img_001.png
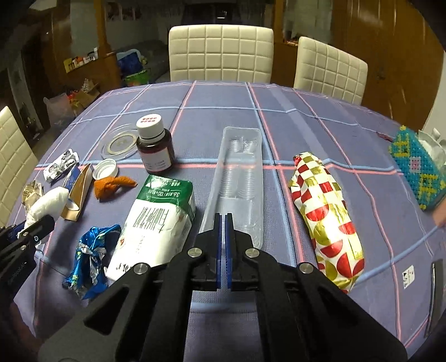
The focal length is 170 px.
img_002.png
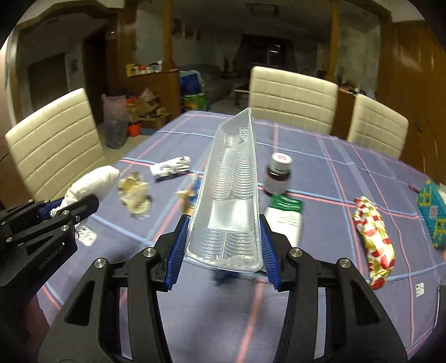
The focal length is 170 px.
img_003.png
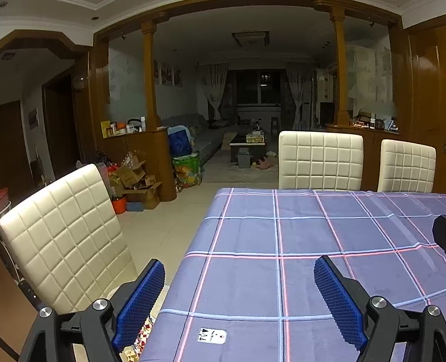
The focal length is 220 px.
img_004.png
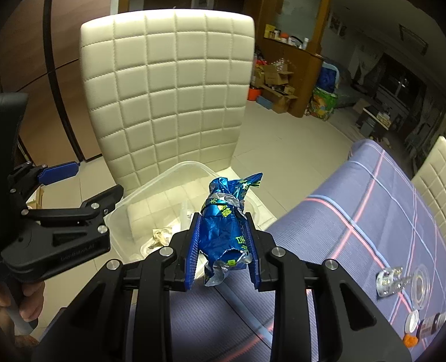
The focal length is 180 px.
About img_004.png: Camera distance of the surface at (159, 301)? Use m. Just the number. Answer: 0.048
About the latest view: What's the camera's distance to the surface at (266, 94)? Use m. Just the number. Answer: 1.973
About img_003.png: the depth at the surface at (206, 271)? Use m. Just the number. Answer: 0.422
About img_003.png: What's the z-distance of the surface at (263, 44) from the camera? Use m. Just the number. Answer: 3.853
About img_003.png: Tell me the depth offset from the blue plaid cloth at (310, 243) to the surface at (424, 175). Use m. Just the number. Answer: 0.274
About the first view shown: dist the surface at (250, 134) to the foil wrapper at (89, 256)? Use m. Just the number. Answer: 0.273
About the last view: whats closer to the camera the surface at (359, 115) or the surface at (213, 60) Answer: surface at (213, 60)
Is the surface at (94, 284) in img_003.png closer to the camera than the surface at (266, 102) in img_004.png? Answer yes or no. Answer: yes
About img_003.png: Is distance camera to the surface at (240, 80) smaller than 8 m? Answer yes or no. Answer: yes
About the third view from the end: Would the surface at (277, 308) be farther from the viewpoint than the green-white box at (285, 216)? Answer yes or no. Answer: no
